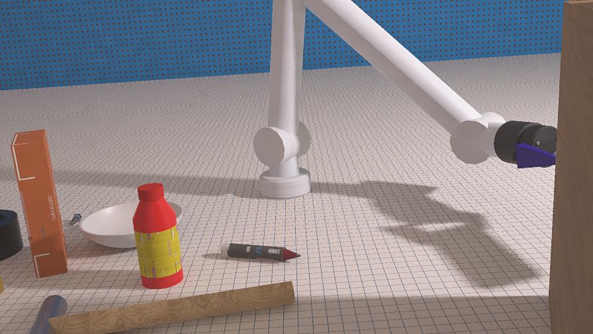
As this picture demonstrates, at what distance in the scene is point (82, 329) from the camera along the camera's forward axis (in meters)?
0.603

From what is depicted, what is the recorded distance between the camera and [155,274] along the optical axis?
0.707 meters

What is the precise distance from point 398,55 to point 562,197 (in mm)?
469

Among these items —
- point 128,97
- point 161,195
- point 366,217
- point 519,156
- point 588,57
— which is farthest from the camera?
point 128,97

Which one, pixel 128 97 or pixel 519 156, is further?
pixel 128 97

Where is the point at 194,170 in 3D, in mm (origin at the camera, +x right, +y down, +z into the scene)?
(-212, 8, 1236)

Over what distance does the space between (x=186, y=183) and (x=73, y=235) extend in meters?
0.281

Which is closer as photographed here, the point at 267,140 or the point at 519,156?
the point at 519,156

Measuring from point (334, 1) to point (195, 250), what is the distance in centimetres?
42.7

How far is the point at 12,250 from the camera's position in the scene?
33.34 inches

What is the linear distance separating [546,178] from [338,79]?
1577 millimetres

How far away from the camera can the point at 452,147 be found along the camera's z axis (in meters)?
0.924

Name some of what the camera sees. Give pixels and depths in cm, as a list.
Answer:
- box [40,202]: 74.5 cm
- bottle [157,239]: 69.7 cm
- marker [257,252]: 76.8 cm

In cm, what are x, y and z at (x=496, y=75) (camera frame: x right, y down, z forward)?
(79.3, -36.4, 234.8)

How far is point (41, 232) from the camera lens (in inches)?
29.67

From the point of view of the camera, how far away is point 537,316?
59.7 centimetres

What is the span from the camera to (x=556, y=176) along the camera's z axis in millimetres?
561

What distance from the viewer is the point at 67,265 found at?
79.8 cm
